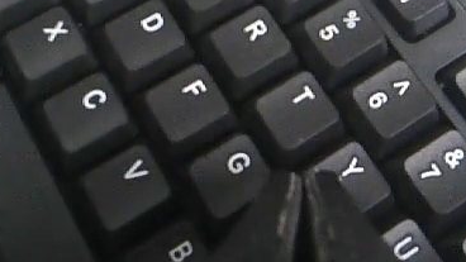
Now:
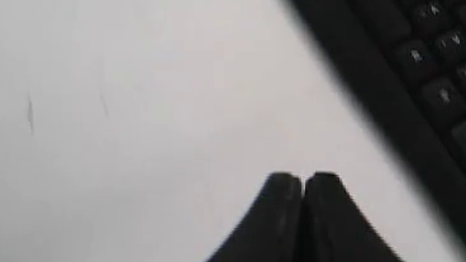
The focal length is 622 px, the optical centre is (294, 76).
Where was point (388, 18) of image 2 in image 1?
out of view
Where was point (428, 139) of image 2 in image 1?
out of view
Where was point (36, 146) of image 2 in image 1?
out of view
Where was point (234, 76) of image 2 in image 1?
out of view
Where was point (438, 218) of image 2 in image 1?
out of view
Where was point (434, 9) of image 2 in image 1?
out of view
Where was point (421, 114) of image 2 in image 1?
out of view
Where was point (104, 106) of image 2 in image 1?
out of view
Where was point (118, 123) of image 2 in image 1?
out of view
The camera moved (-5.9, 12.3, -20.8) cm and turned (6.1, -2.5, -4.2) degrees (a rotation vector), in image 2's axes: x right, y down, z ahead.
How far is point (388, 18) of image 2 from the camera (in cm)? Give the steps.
Same point in image 1: out of view, so can't triangulate
Depth by eye ≈ 30.2 cm
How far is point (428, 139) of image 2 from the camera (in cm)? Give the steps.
Same point in image 1: out of view, so can't triangulate
Depth by eye ≈ 27.5 cm
